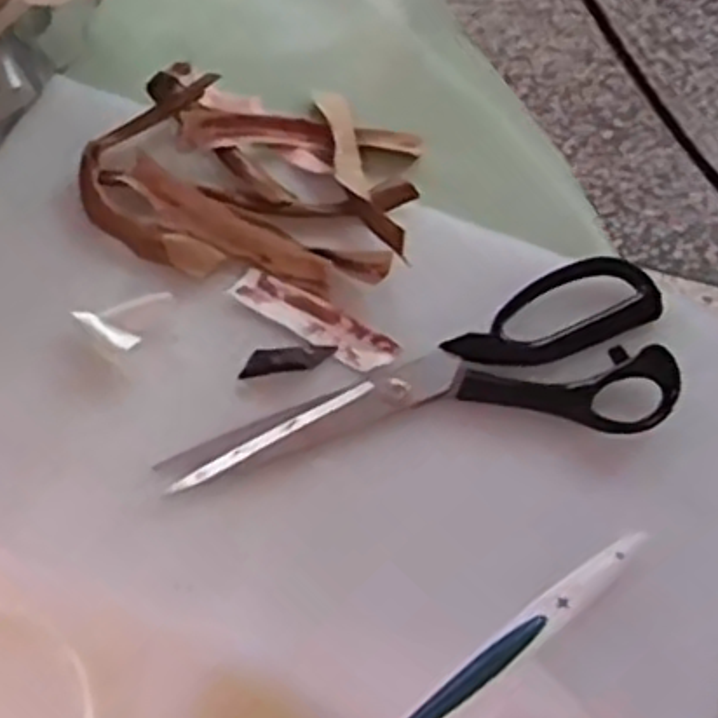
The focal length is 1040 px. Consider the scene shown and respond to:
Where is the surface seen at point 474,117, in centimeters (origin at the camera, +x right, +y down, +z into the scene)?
(5.7, -11.8, 51.2)

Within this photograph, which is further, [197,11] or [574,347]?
[197,11]

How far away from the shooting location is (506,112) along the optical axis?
1.716ft

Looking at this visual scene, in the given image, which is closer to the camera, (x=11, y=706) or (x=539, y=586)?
(x=11, y=706)

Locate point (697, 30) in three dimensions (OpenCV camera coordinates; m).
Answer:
(0.474, -0.460, 1.472)

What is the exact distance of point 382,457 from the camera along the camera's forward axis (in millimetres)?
426

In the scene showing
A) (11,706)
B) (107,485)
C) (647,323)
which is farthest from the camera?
(647,323)

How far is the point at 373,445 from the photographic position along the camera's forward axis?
0.427 m

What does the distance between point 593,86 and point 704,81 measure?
15.7cm

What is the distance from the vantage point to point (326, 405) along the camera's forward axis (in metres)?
0.431

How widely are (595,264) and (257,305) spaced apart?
0.151m

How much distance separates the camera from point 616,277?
0.463 m

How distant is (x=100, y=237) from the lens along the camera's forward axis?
18.13 inches

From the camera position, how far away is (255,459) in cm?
42.3

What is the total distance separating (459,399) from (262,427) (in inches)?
3.25

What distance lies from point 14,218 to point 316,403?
161 mm

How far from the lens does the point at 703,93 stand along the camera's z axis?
4.741 ft

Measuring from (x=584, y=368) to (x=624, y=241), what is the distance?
3.079 feet

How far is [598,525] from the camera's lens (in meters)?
0.424

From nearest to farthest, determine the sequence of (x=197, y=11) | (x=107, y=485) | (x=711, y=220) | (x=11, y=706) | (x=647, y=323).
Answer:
1. (x=11, y=706)
2. (x=107, y=485)
3. (x=647, y=323)
4. (x=197, y=11)
5. (x=711, y=220)

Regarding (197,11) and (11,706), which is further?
(197,11)

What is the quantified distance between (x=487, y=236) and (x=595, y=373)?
0.081 metres

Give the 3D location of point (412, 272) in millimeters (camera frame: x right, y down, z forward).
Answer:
(23, -37, 452)
